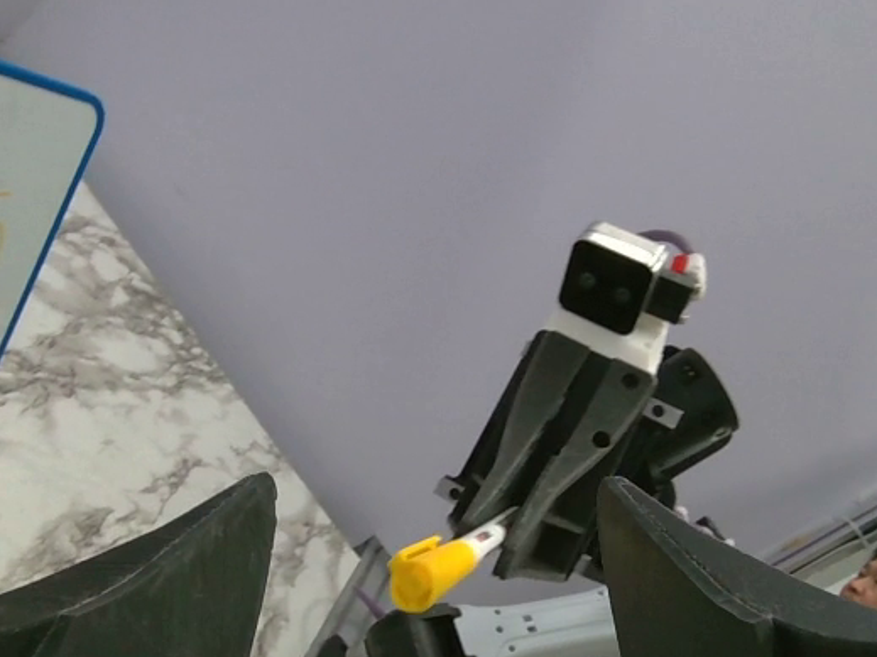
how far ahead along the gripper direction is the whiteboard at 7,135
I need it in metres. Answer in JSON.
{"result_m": 0.239}
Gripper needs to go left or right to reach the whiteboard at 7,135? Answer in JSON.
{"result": "left"}
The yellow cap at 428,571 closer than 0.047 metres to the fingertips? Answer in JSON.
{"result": true}
